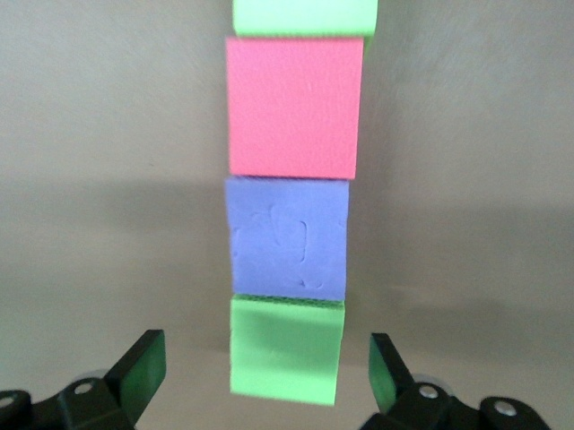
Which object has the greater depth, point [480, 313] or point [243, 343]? Of the two, point [480, 313] and point [243, 343], the farther is point [480, 313].
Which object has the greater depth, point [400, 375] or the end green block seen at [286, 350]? Of the two, point [400, 375] and the end green block seen at [286, 350], the farther is the end green block seen at [286, 350].
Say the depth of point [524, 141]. In this image, the depth of point [524, 141] is roughly 20.1 cm.
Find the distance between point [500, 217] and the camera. The depth at point [500, 217] is 21.3 cm.
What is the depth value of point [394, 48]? Along the camera's viewing axis, point [394, 48] is 19.5 cm out.
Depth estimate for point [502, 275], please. Judging by eye, point [502, 275] is 22.2 cm from the camera.
